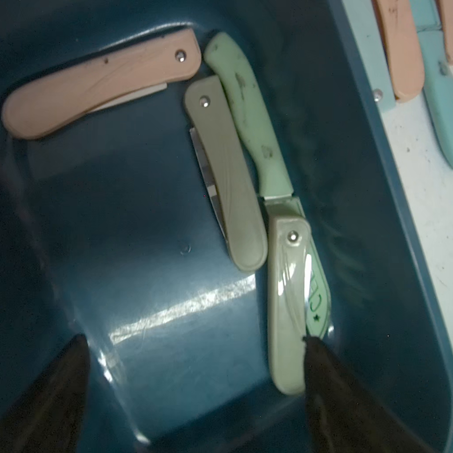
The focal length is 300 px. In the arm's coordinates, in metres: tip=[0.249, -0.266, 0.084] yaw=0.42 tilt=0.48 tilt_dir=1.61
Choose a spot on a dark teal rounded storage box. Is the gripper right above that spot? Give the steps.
Dark teal rounded storage box: at (35, 242)
Going straight down, the gripper lands at: (167, 280)
Offset right in the picture: about -0.066 m
Offset up in the picture: about 0.022 m
Picture right, in the arm's axes = (cos(yaw), sin(yaw)) = (cos(0.42), sin(0.42)) = (0.913, 0.408)
Picture up, in the arm's axes = (-sin(yaw), cos(yaw)) = (-0.408, 0.913)
Move = offset right * picture right + offset up * picture up = -0.066 * (0.913, 0.408) + 0.022 * (-0.408, 0.913) = (-0.069, -0.007) m
New position = tip + move = (0.249, -0.266) + (-0.069, -0.007) = (0.180, -0.273) m
Distance to move = sqrt((-0.069)^2 + (-0.007)^2) = 0.069 m
Lined up (within 0.02 m)? 0.069 >= 0.02, so no
